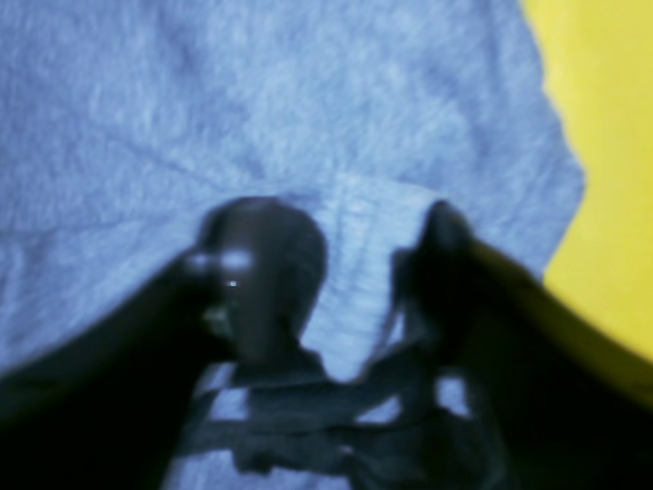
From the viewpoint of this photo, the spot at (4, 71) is 16 centimetres away.
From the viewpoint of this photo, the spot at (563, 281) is 15 centimetres away.
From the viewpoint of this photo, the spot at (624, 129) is 15 centimetres away.
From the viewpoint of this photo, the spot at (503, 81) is 14 centimetres away.
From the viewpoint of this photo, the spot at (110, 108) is 15 centimetres away.
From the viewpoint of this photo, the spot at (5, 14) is 16 centimetres away.
